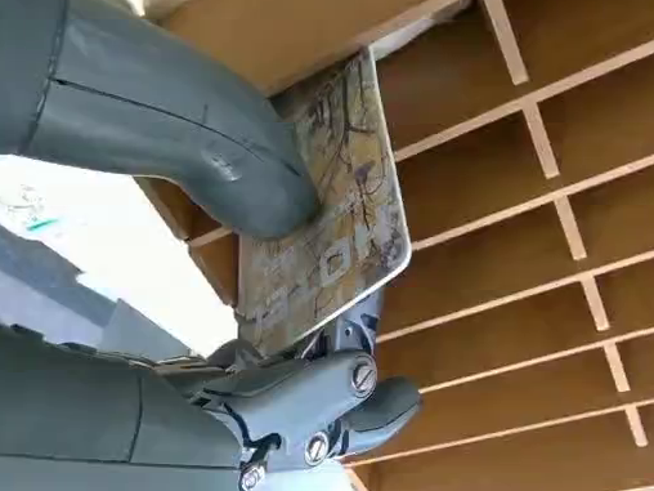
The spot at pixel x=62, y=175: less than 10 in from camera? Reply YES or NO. YES
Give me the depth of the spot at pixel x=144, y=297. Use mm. 326 mm
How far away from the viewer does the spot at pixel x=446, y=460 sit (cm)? 23.0 cm
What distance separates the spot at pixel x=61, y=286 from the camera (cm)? 162.4 cm
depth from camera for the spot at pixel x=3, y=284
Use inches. 62.7 in
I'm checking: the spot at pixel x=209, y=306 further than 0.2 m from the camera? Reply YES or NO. YES
